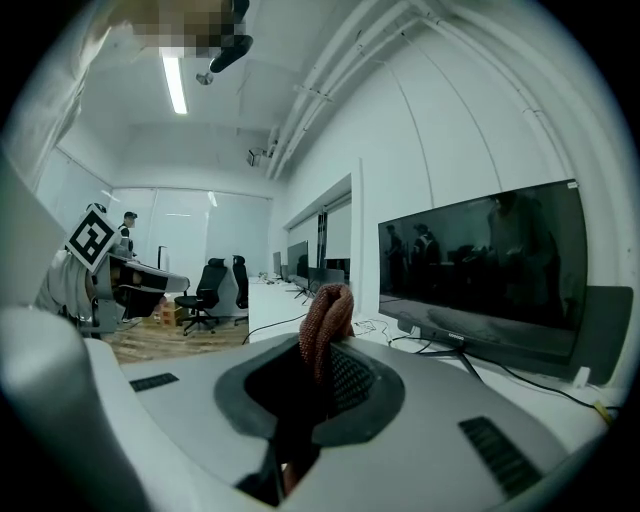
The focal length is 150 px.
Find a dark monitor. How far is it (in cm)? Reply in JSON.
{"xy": [296, 253], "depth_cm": 134.6}
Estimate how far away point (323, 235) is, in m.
1.79
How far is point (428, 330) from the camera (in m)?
0.38
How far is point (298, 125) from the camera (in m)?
1.56
